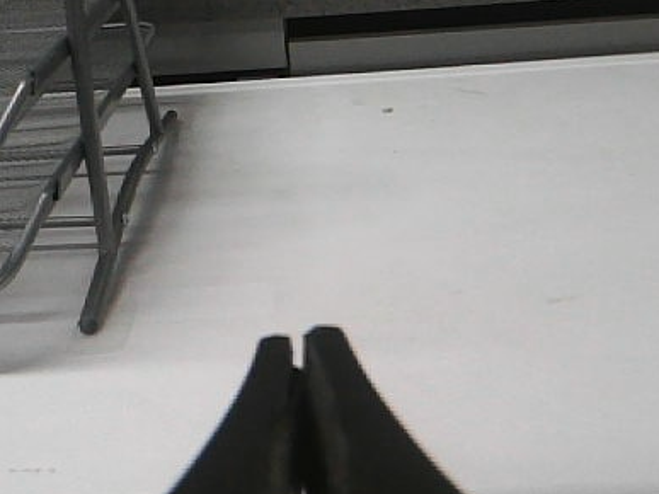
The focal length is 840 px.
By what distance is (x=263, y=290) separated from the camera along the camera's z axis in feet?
1.53

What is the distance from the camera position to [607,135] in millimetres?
608

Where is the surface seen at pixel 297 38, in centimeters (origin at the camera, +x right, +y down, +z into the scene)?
(-2.9, -18.9, 74.7)

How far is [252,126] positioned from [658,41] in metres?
0.36

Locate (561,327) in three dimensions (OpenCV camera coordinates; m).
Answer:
(0.114, 0.039, 0.427)

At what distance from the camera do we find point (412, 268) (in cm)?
47.8

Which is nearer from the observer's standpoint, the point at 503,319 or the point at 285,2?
the point at 503,319

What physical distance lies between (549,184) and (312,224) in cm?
15.8

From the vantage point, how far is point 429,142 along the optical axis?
616 millimetres

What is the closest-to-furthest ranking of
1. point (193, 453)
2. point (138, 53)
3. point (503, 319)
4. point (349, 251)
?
point (193, 453)
point (503, 319)
point (349, 251)
point (138, 53)

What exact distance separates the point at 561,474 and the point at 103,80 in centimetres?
37.2

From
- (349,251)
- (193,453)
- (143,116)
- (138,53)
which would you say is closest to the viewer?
(193,453)

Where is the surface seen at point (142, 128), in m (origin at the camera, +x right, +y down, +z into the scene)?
(-0.144, -0.091, 0.635)

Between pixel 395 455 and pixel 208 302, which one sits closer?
pixel 395 455

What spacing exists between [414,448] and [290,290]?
1.251ft

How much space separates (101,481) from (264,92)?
0.42 meters

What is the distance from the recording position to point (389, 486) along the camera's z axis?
7.7 centimetres

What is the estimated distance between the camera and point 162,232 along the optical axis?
52.7cm

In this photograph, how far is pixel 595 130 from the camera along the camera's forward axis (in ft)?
2.02

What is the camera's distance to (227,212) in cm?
54.6

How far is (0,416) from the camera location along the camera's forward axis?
394 mm

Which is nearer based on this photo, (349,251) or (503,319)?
(503,319)
